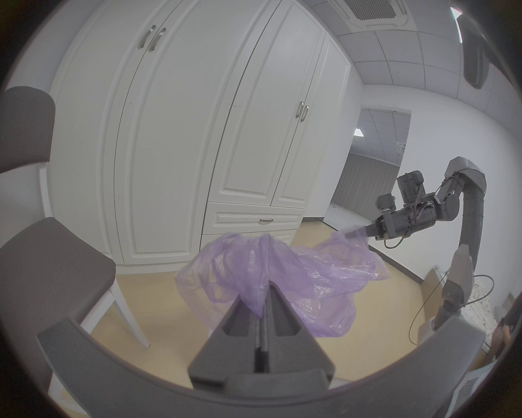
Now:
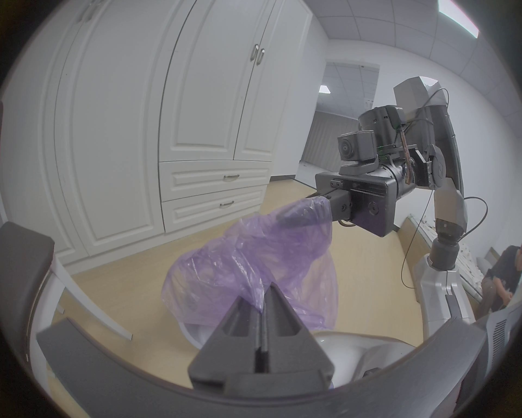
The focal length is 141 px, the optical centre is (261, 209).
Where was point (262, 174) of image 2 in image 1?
[294, 219]
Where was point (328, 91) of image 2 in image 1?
[361, 135]
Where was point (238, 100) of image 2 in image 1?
[282, 154]
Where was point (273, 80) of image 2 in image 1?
[313, 135]
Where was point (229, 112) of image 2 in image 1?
[273, 165]
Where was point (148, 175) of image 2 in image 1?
[196, 210]
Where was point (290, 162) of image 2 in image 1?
[320, 204]
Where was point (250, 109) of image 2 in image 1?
[291, 162]
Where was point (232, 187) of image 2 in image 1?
[265, 229]
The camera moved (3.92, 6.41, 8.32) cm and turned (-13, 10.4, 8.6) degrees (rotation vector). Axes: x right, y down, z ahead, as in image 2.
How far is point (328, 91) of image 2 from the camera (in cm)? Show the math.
In image 1: (361, 135)
Lens distortion: too large to triangulate
Depth ~ 363.2 cm
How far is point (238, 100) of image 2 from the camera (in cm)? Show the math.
In image 1: (282, 154)
Lens distortion: too large to triangulate
Depth ~ 59.4 cm
